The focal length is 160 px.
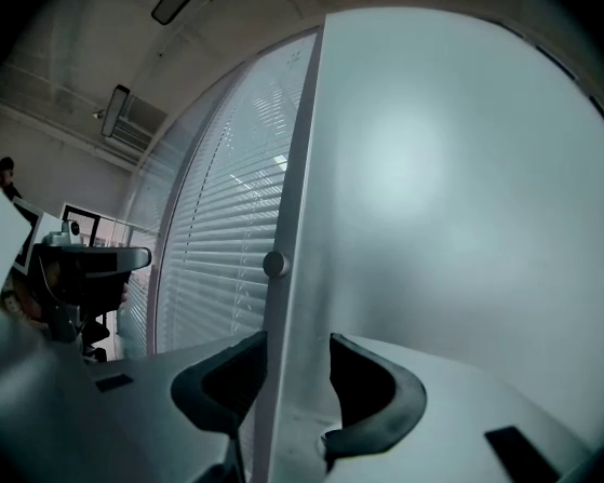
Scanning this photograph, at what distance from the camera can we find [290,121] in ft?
0.958

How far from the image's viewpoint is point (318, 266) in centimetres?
18.8

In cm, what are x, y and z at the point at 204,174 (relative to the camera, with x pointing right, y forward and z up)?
(-26.2, 38.8, 18.5)

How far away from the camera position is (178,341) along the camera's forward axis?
0.280 meters

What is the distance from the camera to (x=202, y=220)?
13.23 inches

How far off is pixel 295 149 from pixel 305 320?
24.5cm

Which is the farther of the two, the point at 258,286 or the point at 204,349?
the point at 258,286

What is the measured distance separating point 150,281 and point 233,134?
47.8cm

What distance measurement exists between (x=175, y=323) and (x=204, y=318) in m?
0.128

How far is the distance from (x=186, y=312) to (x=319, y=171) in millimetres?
381

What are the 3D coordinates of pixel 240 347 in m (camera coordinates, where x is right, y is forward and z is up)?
(-0.032, 0.072, -0.055)

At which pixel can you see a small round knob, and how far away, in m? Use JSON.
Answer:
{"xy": [273, 264], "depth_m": 0.186}

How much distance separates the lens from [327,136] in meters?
0.235

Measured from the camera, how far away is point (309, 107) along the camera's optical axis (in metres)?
0.261

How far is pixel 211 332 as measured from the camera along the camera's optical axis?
24.7 centimetres

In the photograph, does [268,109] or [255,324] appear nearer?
[255,324]

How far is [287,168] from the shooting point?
0.233 metres

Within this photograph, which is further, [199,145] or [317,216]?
[199,145]
